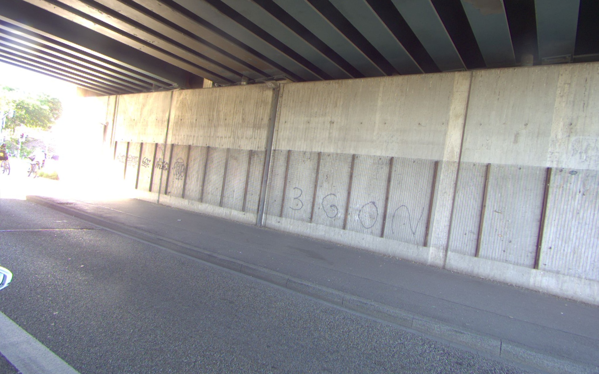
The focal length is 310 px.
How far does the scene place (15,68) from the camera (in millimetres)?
14550

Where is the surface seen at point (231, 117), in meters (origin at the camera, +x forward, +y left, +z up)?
(10.87, 2.44, 2.67)

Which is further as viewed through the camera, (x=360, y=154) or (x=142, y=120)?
(x=142, y=120)

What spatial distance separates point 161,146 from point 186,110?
1935 millimetres

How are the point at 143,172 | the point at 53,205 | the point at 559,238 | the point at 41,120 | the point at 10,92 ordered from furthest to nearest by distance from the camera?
the point at 10,92
the point at 41,120
the point at 143,172
the point at 53,205
the point at 559,238

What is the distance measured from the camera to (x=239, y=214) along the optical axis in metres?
10.4

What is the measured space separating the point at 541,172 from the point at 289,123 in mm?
6452

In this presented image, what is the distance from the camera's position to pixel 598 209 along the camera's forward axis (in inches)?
229

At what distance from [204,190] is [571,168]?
34.0 feet

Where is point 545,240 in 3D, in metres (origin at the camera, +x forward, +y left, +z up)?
(6.23, -4.96, -0.87)

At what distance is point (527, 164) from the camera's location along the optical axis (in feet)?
21.0

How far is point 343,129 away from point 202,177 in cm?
576

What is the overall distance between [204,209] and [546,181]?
32.7ft

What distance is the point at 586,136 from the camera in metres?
5.99

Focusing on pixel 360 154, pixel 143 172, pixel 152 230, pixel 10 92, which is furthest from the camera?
pixel 10 92

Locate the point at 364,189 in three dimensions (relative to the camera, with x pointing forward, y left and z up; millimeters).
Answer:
(8210, -1698, 141)

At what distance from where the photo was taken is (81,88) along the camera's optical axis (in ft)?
54.3

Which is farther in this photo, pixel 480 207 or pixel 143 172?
pixel 143 172

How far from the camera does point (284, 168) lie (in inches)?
377

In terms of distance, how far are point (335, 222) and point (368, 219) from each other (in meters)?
0.96

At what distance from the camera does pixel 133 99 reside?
14162 mm

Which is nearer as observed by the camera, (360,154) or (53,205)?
(360,154)

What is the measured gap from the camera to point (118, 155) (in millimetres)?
14526
